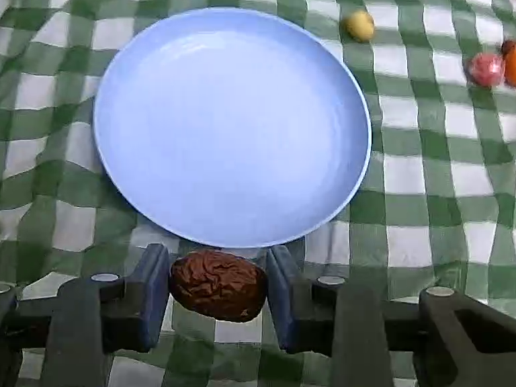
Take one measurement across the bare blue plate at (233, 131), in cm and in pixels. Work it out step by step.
Actual size: about 19.6 cm
Opposite edges: (93, 127), (369, 127)
Size in the image = 369 - 93 = 276 px
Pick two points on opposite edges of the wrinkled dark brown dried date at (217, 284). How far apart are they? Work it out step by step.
Actual size: about 1.8 cm
Opposite edges: (209, 316), (226, 254)
Size in the image = sqrt((226 - 209)^2 + (316 - 254)^2) = 64 px
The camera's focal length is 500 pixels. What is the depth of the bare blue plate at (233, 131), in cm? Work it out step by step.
Depth = focal length * actual size / size in the image = 500 * 19.6 / 276 = 35.5 cm
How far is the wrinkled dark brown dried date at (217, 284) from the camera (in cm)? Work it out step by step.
Depth = focal length * actual size / size in the image = 500 * 1.8 / 64 = 14.1 cm
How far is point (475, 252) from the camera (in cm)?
32.0
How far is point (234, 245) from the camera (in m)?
0.316
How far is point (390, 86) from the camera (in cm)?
40.3
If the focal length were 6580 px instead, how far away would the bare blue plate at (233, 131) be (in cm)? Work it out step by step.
Depth = focal length * actual size / size in the image = 6580 * 19.6 / 276 = 467.3 cm
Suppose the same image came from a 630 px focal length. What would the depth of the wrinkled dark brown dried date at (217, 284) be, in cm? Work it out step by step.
Depth = focal length * actual size / size in the image = 630 * 1.8 / 64 = 17.7 cm
